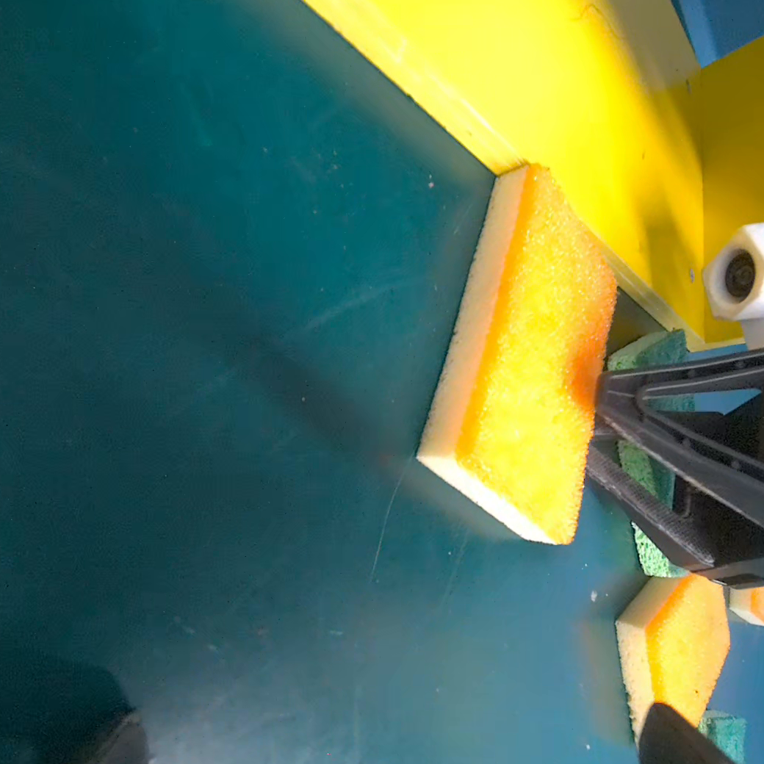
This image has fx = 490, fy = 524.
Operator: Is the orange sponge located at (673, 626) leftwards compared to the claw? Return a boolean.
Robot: False
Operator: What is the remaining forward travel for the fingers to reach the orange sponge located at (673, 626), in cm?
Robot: 12.1 cm or so.
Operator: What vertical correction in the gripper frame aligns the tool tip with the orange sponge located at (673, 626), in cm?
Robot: Move 9.9 cm down.
